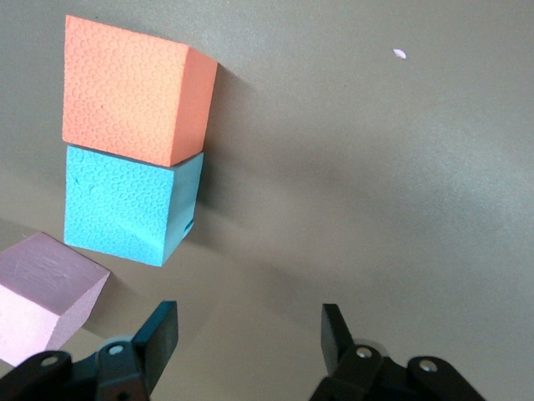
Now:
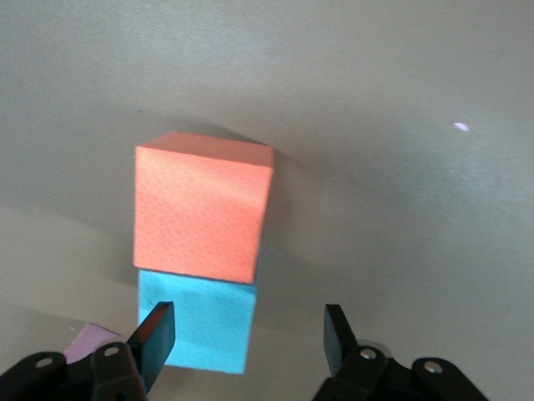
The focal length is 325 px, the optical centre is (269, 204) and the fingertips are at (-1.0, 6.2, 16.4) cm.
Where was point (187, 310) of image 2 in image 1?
[109, 192]
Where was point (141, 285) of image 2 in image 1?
[68, 162]
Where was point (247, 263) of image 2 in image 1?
[165, 144]
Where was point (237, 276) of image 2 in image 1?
[155, 158]
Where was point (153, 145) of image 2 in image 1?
[82, 17]
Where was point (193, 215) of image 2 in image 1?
[117, 90]
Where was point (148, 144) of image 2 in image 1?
[78, 16]
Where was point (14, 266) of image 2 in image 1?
out of view
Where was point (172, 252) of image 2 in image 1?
[97, 128]
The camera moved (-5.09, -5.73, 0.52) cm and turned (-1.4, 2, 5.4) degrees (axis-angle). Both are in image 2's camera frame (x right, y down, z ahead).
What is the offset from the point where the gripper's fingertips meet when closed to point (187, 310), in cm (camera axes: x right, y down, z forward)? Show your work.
In image 1: (109, 192)
Lens distortion: small
With the camera's turn undone = (109, 192) rotated by (1.4, -2, -5.4) degrees = (94, 200)
Disparity in y = 200 - 310 = -110 px
Pixels from centre = 200 - 204 = -4 px
Depth = (focal length * move down - pixels from centre * move ahead) / disparity = (325 * (-5.73) - (-4) * 0.52) / (-110) = (-1862.25 - (-2.08)) / (-110) = -1860.17 / (-110) = 16.9 cm
Right of the camera = (x - centre x) * depth / focal length = (187 - 269) * 16.9 / 325 = -4.3 cm
Down from the camera = (y - centre y) * depth / focal length = (310 - 204) * 16.9 / 325 = 5.5 cm
Offset = (right, down, depth) - fingertips = (-4.3, 5.5, 16.9) - (-1.0, 6.2, 16.4) = (-3.3, -0.7, 0.5) cm
Is that point where the fingertips would close? maybe
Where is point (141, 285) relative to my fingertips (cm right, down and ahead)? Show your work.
In image 1: (68, 162)
Lens distortion: small
With the camera's turn undone = (68, 162) rotated by (1.4, -2, -5.4) degrees = (48, 173)
Disparity in y = 173 - 285 = -112 px
Pixels from centre = 173 - 204 = -31 px
Depth = (focal length * move down - pixels from centre * move ahead) / disparity = (325 * (-5.73) - (-31) * 0.52) / (-112) = (-1862.25 - (-16.12)) / (-112) = -1846.13 / (-112) = 16.5 cm
Right of the camera = (x - centre x) * depth / focal length = (141 - 269) * 16.5 / 325 = -6.5 cm
Down from the camera = (y - centre y) * depth / focal length = (285 - 204) * 16.5 / 325 = 4.1 cm
Offset = (right, down, depth) - fingertips = (-6.5, 4.1, 16.5) - (-1.0, 6.2, 16.4) = (-5.5, -2.1, 0.1) cm
Is that point where the fingertips would close? no
